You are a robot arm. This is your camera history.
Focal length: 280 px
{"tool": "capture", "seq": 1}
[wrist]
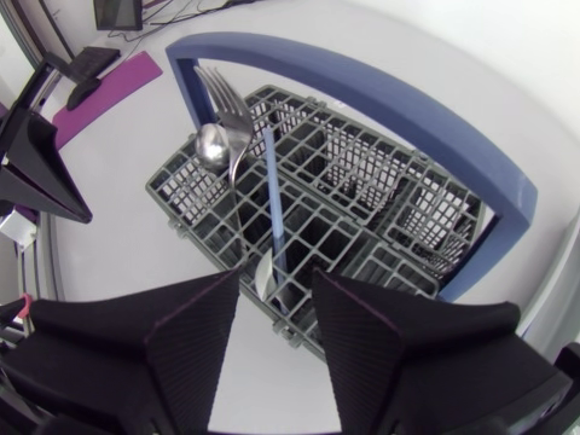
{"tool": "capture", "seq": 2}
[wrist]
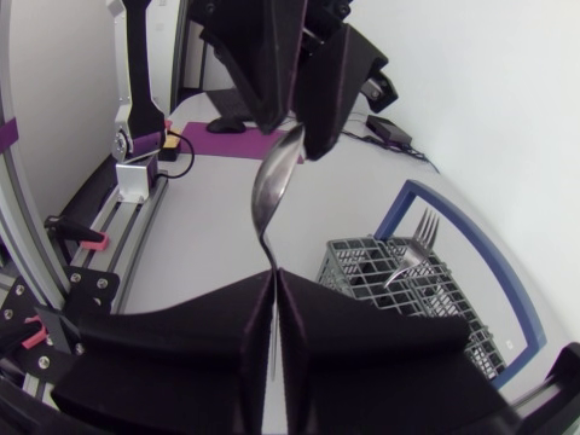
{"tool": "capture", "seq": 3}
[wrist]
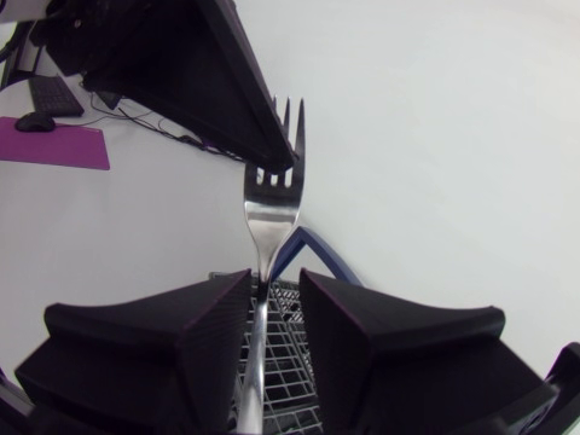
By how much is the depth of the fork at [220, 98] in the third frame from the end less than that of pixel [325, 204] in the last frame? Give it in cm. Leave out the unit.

70.8

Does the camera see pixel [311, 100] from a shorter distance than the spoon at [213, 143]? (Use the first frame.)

nope

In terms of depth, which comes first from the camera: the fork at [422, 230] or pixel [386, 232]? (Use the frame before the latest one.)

fork at [422, 230]

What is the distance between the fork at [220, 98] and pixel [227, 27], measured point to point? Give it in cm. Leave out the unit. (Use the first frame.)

66.3

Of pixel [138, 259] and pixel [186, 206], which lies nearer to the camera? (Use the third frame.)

pixel [138, 259]

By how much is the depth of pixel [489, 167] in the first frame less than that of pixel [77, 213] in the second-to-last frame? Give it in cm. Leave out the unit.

134.2

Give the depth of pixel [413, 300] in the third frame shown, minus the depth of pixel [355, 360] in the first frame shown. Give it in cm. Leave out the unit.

57.3

